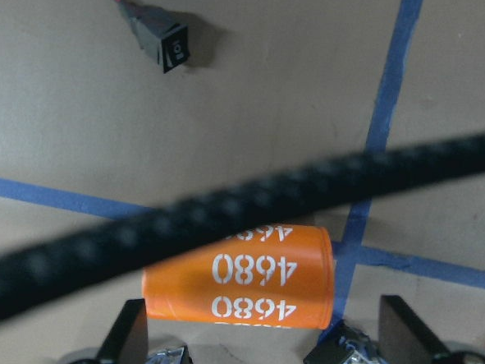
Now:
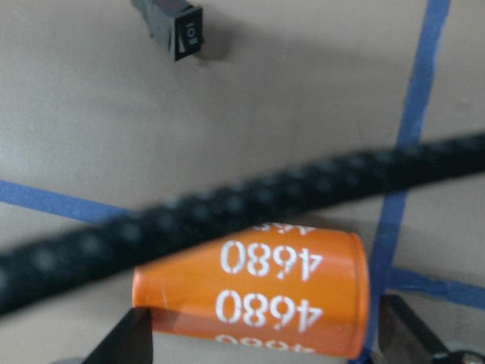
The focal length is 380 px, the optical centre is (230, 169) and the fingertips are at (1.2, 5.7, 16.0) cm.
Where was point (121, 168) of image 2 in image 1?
[121, 167]
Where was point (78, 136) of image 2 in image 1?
[80, 140]
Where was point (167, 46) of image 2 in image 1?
[156, 59]
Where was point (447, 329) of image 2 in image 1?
[408, 296]
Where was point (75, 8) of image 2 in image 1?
[69, 22]
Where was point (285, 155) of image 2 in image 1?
[268, 153]
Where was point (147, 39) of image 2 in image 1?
[138, 51]
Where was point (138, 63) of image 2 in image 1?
[131, 73]
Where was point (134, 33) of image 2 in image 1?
[126, 45]
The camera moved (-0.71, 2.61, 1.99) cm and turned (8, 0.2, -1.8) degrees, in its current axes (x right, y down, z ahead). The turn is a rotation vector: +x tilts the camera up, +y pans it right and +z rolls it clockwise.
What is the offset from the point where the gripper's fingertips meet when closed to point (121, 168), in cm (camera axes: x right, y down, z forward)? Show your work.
Same point in image 1: (121, 167)
Lens distortion: small
Without the rotation = (121, 167) rotated by (-8, -0.2, 1.8) degrees = (118, 217)
Parallax in y = 217 - 168 = 49 px
Pixels from centre = 217 - 169 = 48 px
Depth = (focal length * move down - pixels from centre * move ahead) / parallax = (380 * 2.61 - 48 * 1.99) / 49 = (991.8 - 95.52) / 49 = 896.28 / 49 = 18.3 cm
Right of the camera = (x - centre x) * depth / focal length = (121 - 230) * 18.3 / 380 = -5.2 cm
Down from the camera = (y - centre y) * depth / focal length = (168 - 169) * 18.3 / 380 = 0.0 cm
Offset = (right, down, depth) - fingertips = (-5.2, 0.0, 18.3) - (1.2, 5.7, 16.0) = (-6.4, -5.7, 2.3) cm
Would closing now pinch that exact spot? no
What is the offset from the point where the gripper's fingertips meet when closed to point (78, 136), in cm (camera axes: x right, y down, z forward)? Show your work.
Same point in image 1: (80, 140)
Lens distortion: small
Without the rotation = (80, 140) rotated by (-8, -0.2, 1.8) degrees = (79, 188)
Parallax in y = 188 - 136 = 52 px
Pixels from centre = 188 - 169 = 19 px
Depth = (focal length * move down - pixels from centre * move ahead) / parallax = (380 * 2.61 - 19 * 1.99) / 52 = (991.8 - 37.81) / 52 = 953.99 / 52 = 18.3 cm
Right of the camera = (x - centre x) * depth / focal length = (78 - 230) * 18.3 / 380 = -7.3 cm
Down from the camera = (y - centre y) * depth / focal length = (136 - 169) * 18.3 / 380 = -1.6 cm
Offset = (right, down, depth) - fingertips = (-7.3, -1.6, 18.3) - (1.2, 5.7, 16.0) = (-8.5, -7.3, 2.3) cm
Would closing now pinch that exact spot? no
